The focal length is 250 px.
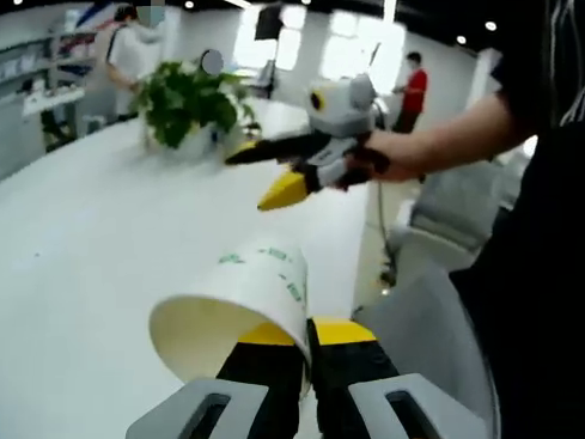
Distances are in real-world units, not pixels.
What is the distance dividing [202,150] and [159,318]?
0.744 meters

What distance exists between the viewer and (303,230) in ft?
1.798

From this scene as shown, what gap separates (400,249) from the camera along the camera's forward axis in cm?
113.4

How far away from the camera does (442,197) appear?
1.114 meters

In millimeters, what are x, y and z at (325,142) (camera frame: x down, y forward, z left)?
(-96, 308, -42)

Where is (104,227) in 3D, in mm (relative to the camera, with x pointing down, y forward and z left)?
(22, 431, 398)

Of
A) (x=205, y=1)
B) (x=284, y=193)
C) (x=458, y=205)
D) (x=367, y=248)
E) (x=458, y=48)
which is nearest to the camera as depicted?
(x=284, y=193)

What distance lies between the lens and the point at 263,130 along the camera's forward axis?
1.112 meters

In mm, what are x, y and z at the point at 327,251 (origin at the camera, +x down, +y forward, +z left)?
(65, 503, -69)

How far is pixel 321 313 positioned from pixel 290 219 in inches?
9.83

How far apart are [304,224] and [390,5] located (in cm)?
478.0

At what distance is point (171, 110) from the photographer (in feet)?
1.946

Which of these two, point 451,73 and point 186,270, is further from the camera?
point 451,73

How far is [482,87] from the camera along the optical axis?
3.266 metres

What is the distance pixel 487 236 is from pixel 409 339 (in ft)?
3.926

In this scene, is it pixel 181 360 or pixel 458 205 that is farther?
pixel 458 205

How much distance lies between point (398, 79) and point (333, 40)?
5.161ft

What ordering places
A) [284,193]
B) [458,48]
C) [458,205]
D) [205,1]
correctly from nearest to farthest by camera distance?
[284,193] < [458,205] < [458,48] < [205,1]

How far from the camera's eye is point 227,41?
4495mm

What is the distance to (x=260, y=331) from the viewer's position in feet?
0.314

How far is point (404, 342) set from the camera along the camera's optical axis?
264 mm

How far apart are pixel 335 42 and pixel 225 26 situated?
2.490 meters

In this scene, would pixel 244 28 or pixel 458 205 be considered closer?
pixel 458 205
